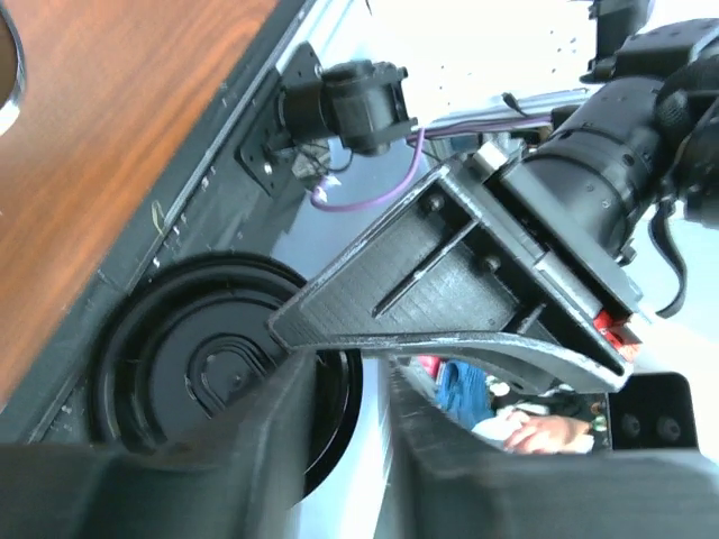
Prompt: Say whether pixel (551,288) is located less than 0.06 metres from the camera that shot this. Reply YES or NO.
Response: NO

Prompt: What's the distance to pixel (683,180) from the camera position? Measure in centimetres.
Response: Approx. 17.9 centimetres

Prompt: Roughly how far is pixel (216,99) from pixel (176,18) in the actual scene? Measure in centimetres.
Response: Approx. 7.2 centimetres

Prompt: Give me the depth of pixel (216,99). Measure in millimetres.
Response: Approx. 422 millimetres

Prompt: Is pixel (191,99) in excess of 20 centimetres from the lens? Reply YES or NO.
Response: YES

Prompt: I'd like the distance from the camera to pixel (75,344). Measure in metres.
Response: Approx. 0.313 metres

